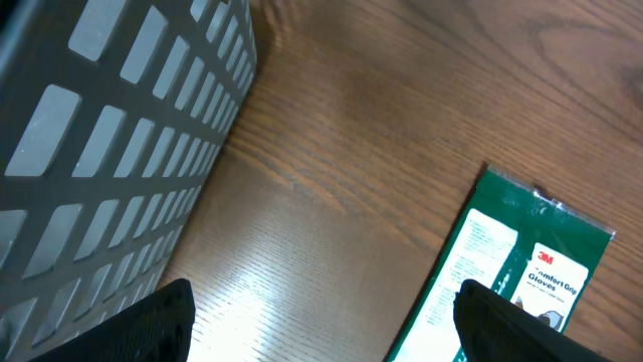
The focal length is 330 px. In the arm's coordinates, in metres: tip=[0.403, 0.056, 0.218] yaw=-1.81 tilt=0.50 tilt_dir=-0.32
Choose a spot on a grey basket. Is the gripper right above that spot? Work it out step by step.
Grey basket: pixel (128, 70)
Going straight down, the gripper lands at: (313, 225)
Gap right in the image: about -0.066 m
Gap up in the image: about 0.071 m
Image right, in the arm's axes = (cos(yaw), sin(yaw)) = (cos(-1.81), sin(-1.81)) = (-0.237, -0.972)
Image up, in the arm's axes = (-sin(yaw), cos(yaw)) = (0.972, -0.237)
Move = gap right * image right + gap up * image up = -0.066 * (-0.237, -0.972) + 0.071 * (0.972, -0.237) = (0.085, 0.047) m
Target = tip + move = (0.403, 0.056) + (0.085, 0.047) = (0.488, 0.103) m
Length of the move = sqrt(0.085^2 + 0.047^2) = 0.097 m
Lined up (within 0.02 m)? 0.097 >= 0.02, so no
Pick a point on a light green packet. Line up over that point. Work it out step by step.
Light green packet: pixel (525, 246)
Going straight down, the gripper lands at: (313, 225)
Gap right in the image: about 0.206 m
Gap up in the image: about -0.018 m
Image right, in the arm's axes = (cos(yaw), sin(yaw)) = (cos(-1.81), sin(-1.81)) = (-0.237, -0.972)
Image up, in the arm's axes = (-sin(yaw), cos(yaw)) = (0.972, -0.237)
Move = gap right * image right + gap up * image up = 0.206 * (-0.237, -0.972) + (-0.018) * (0.972, -0.237) = (-0.066, -0.196) m
Target = tip + move = (0.403, 0.056) + (-0.066, -0.196) = (0.337, -0.140) m
Length of the move = sqrt((-0.066)^2 + (-0.196)^2) = 0.207 m
Already lined up (within 0.02 m)? 0.207 >= 0.02, so no
